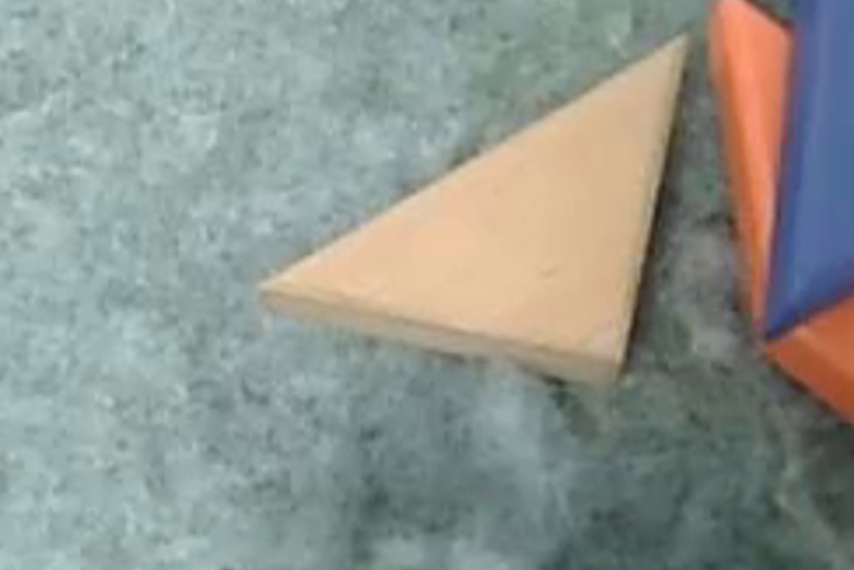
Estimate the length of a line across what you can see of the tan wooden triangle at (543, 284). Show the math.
True span ≈ 2.4 cm
Endpoints: (469, 158), (598, 378)
Span in the image = sqrt((598 - 469)^2 + (378 - 158)^2) = 255 px
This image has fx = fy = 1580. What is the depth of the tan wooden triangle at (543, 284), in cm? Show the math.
Distance = focal length * true span / span in the image = 1580 * 2.4 / 255 = 14.9 cm
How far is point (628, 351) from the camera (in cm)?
15.5
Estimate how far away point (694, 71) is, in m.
0.161
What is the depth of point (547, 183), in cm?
14.8
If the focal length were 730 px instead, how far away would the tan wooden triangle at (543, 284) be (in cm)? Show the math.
Distance = focal length * true span / span in the image = 730 * 2.4 / 255 = 6.9 cm
